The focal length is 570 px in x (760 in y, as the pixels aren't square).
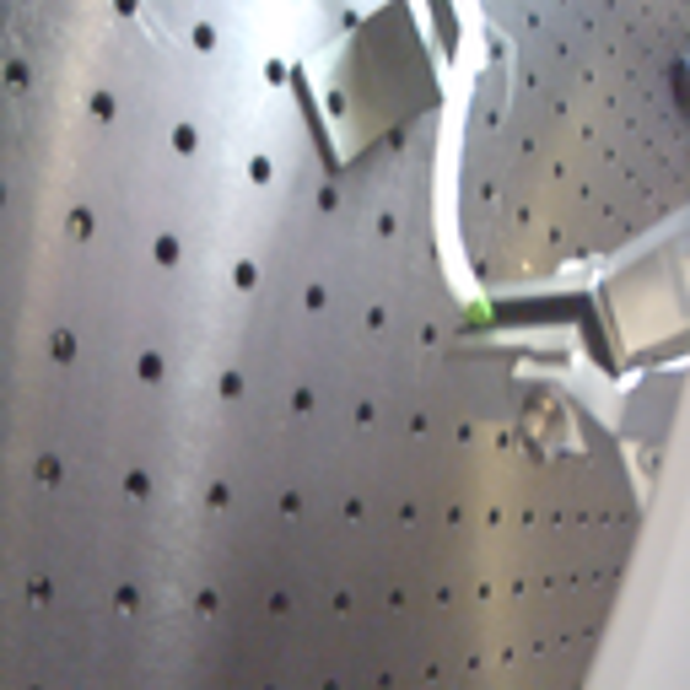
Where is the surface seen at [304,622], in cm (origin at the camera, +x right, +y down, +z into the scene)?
(-1.5, 6.8, 18.0)

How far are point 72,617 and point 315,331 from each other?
0.098 m

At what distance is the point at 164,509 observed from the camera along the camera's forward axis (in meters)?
0.152

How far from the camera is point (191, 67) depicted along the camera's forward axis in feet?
0.501

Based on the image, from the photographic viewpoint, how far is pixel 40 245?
0.427 feet

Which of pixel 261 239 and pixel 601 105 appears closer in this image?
pixel 261 239

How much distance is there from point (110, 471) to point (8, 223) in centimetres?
5.6

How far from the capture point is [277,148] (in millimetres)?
170

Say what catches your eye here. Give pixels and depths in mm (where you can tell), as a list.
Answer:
- fixture (380, 94): 188 mm
- cable (444, 191)

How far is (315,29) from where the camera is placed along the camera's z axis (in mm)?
177

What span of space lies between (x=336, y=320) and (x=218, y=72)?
7.0cm

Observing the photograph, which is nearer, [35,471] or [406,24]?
[35,471]

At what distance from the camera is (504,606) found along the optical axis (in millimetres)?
240

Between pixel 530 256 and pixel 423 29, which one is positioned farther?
pixel 530 256

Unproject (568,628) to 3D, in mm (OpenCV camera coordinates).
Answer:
(117, 112, 275)

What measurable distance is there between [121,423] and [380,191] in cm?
10.4

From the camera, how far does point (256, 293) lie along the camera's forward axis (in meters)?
0.168

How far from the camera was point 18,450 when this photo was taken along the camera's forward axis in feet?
0.419
